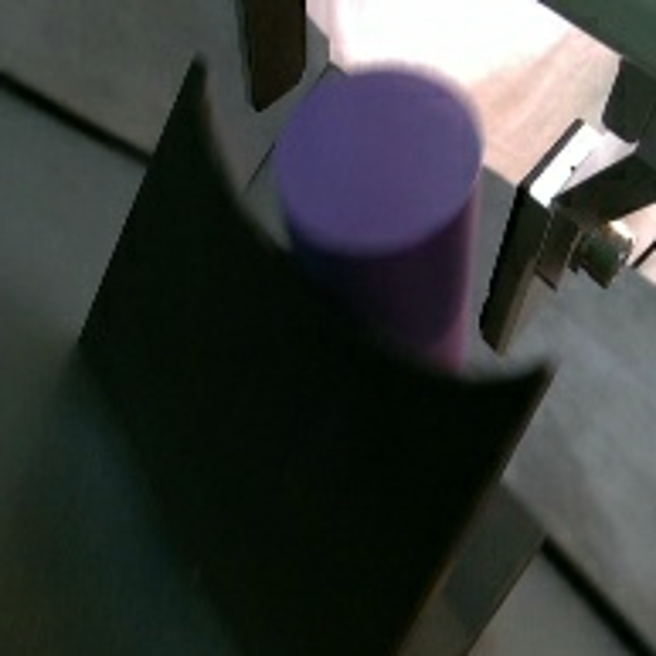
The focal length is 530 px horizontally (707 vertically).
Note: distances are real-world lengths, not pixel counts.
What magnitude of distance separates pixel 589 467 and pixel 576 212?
0.252 metres

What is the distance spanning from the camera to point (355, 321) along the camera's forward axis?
121 mm

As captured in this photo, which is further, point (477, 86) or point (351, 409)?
point (477, 86)

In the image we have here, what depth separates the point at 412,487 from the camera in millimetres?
101

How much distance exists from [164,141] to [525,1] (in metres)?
0.529

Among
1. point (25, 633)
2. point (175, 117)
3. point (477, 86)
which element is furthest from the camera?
point (477, 86)

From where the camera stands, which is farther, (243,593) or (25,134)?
(25,134)

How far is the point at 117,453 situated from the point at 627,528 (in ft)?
0.895

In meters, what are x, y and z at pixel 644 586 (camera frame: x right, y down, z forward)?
(0.164, 0.101, 0.275)

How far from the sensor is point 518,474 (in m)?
0.311

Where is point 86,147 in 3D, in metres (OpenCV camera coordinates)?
(-0.150, -0.085, 0.331)

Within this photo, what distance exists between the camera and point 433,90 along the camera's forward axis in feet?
0.429

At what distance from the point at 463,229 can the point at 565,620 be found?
0.189m

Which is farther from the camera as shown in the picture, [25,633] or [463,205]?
[463,205]

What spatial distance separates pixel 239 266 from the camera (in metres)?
0.132

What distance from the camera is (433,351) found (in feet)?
0.445

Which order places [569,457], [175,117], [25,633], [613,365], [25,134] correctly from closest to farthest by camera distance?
[25,633], [175,117], [25,134], [569,457], [613,365]

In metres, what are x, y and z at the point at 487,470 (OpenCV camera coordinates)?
(0.028, 0.019, 0.094)

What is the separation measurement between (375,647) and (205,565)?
0.150ft

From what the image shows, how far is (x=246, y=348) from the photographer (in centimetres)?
12.9

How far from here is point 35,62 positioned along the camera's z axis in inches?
12.63

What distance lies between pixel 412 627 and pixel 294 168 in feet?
0.255

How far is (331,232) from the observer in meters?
0.114
